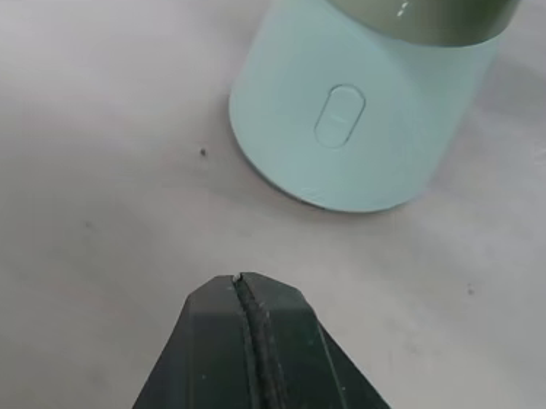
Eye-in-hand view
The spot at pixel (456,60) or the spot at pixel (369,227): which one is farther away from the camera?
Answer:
the spot at pixel (369,227)
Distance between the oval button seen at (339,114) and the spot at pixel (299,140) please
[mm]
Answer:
16 millimetres
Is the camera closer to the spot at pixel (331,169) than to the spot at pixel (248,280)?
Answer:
no
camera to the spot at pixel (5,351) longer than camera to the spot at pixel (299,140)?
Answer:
no
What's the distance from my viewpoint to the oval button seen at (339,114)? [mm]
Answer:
178 millimetres
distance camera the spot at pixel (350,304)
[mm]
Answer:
179 millimetres
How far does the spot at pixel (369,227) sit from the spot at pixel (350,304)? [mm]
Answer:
35 millimetres
